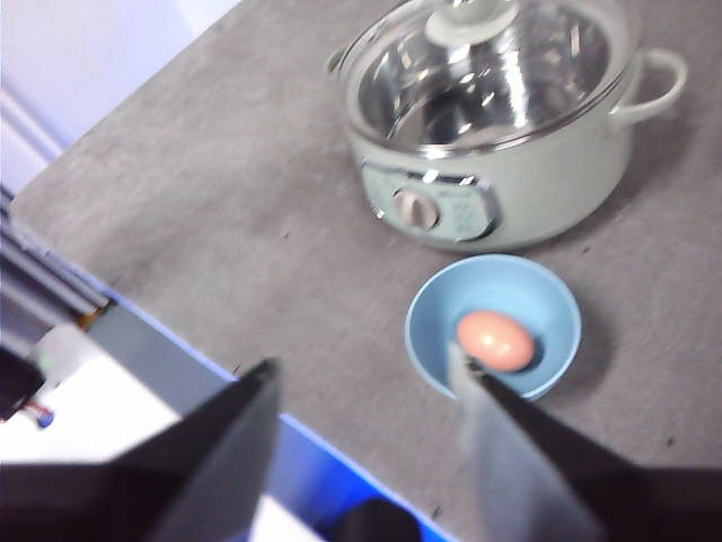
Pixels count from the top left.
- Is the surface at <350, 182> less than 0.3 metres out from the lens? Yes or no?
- No
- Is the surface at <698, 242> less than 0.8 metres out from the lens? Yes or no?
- Yes
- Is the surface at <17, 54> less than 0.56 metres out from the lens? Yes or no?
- No
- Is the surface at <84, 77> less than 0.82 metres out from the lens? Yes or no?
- No
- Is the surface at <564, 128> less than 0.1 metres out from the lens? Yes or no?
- No
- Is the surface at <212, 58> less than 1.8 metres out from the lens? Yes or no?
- Yes
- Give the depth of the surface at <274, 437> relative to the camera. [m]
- Roughly 0.119 metres from the viewpoint.
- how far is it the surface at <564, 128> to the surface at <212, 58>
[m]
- roughly 0.677 metres
